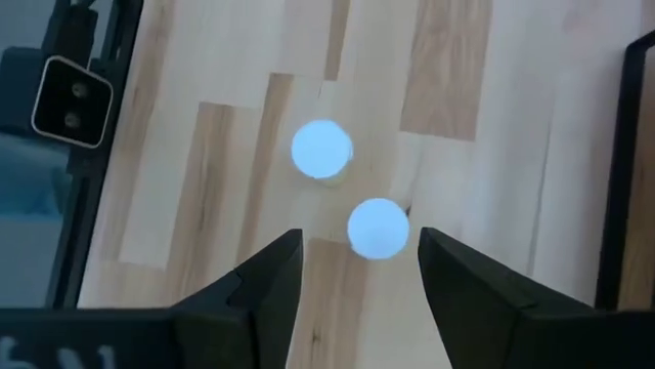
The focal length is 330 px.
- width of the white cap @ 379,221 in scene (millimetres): 25
